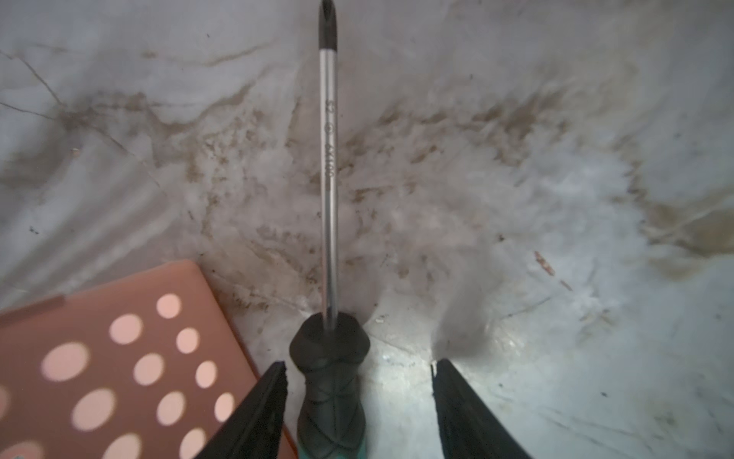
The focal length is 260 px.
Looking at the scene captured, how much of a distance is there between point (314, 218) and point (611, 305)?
10.7 cm

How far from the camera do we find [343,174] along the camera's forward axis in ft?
0.321

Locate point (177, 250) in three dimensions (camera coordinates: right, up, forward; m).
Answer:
(-0.090, -0.011, 0.126)

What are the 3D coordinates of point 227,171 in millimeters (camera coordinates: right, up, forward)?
(-57, 22, 110)

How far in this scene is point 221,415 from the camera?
0.337 ft

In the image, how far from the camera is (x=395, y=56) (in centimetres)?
8.5

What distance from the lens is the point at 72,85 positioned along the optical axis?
122mm

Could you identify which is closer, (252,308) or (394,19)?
(394,19)

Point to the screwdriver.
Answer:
[330, 238]

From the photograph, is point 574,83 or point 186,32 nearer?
point 574,83

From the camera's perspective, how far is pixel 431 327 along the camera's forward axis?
0.332 feet

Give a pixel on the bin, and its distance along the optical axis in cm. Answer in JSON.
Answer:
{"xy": [91, 314], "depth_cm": 8.0}

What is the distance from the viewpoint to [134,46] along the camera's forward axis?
10.9cm

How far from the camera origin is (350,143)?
0.311 feet

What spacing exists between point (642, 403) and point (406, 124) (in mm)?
120

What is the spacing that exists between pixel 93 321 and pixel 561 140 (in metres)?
0.154

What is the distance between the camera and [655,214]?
77 millimetres

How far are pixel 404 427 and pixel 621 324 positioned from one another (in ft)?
0.296

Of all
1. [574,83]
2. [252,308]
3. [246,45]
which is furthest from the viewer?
[252,308]
